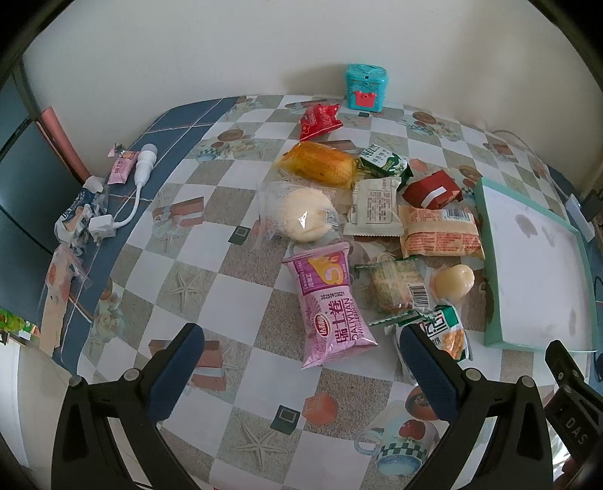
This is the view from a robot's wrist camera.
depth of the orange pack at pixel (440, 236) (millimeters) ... 200
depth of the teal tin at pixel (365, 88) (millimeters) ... 328
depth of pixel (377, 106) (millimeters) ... 362
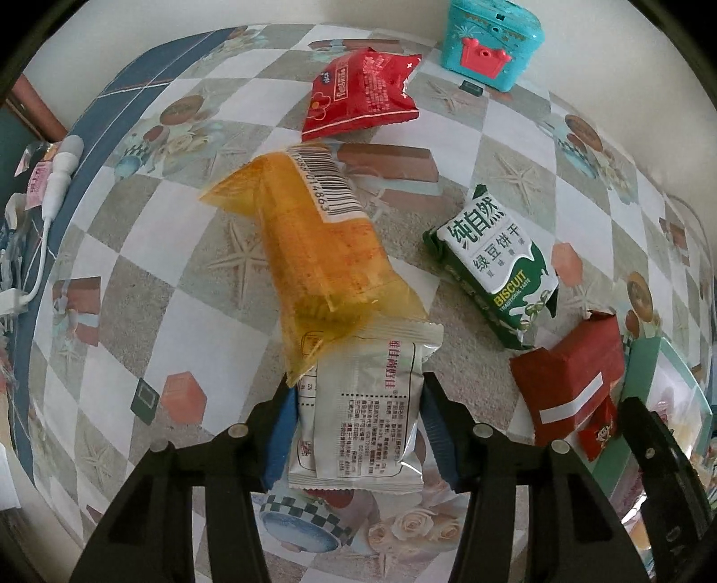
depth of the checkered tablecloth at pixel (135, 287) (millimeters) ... 131
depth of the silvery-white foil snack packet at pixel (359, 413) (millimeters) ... 103
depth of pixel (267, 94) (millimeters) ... 159
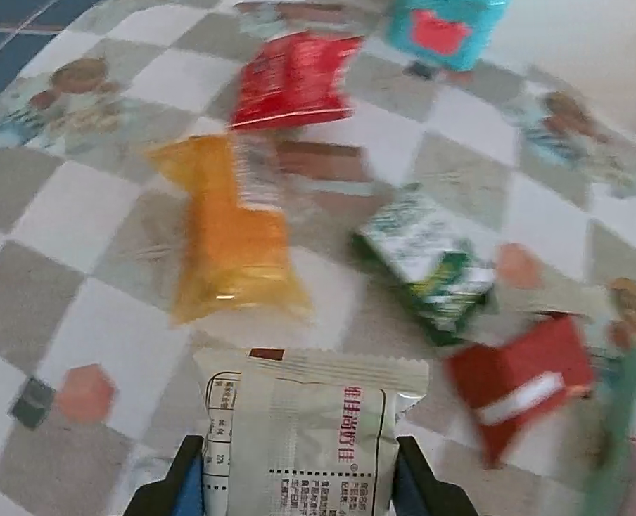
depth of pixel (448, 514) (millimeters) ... 74
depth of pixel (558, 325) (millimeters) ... 194
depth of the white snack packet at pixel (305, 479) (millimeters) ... 95
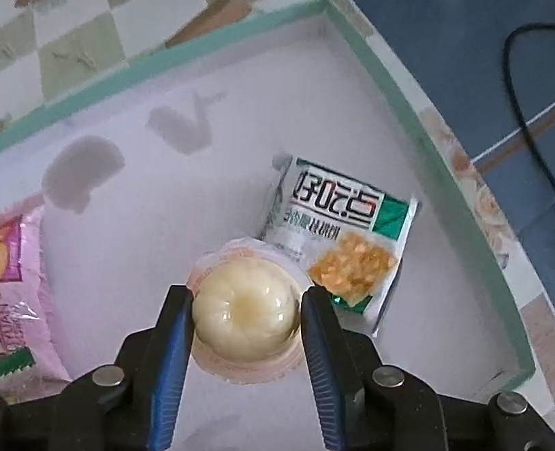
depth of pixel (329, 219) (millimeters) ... 182
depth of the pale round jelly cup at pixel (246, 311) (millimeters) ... 116
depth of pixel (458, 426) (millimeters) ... 72
